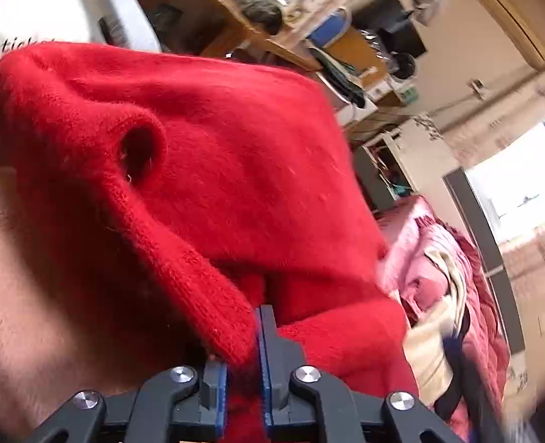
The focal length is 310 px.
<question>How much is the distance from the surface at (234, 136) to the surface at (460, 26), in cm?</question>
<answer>294.5 cm</answer>
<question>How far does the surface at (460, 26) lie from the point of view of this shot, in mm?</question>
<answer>1920 mm</answer>
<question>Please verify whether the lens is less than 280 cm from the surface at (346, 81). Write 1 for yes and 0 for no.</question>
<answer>1</answer>
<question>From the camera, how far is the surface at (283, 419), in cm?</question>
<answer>6.7 cm</answer>
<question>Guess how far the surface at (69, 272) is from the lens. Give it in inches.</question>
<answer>4.9 in</answer>
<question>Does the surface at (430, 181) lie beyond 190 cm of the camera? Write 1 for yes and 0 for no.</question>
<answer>1</answer>
